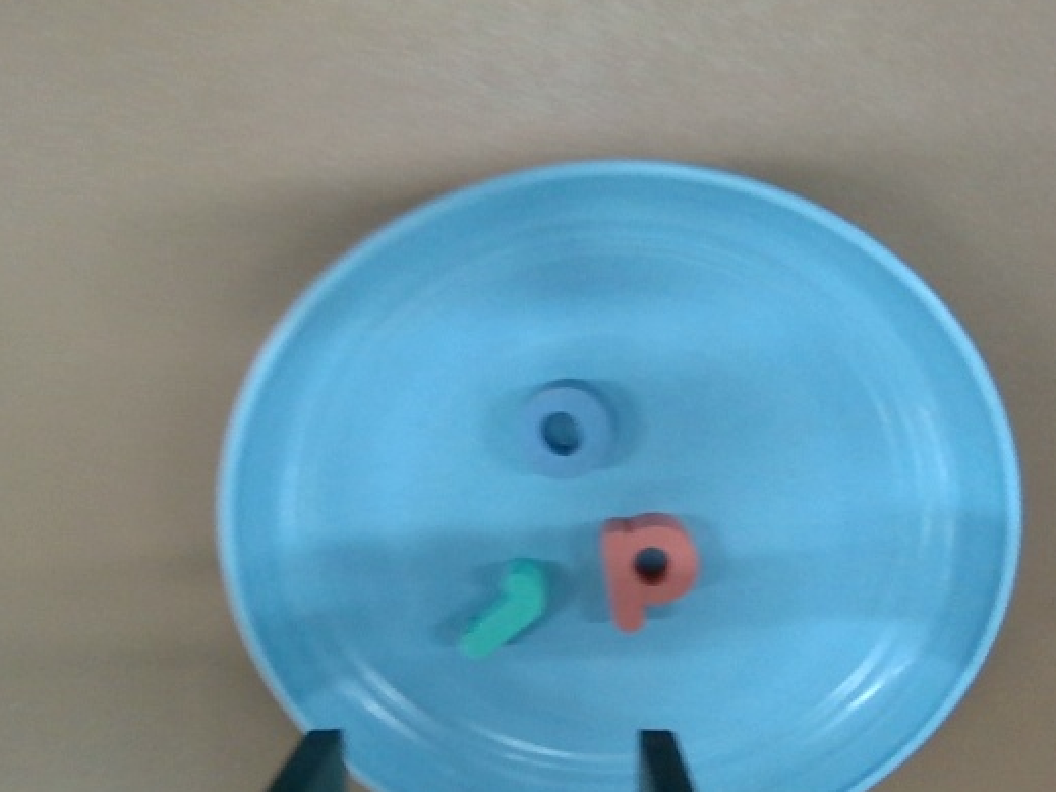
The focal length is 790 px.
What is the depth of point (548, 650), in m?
0.228
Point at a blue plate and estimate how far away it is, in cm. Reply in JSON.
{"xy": [802, 404], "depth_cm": 19.8}
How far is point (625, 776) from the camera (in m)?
0.237
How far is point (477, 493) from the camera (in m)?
0.212
